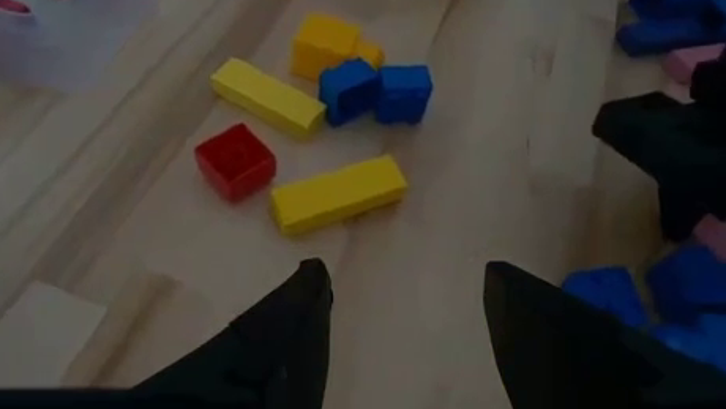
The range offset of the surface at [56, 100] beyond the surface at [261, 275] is four centimetres.
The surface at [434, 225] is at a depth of thirty centimetres.
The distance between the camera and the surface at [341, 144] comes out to thirty-two centimetres.
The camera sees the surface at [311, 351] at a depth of eight centimetres.
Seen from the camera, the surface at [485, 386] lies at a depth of twenty-five centimetres.
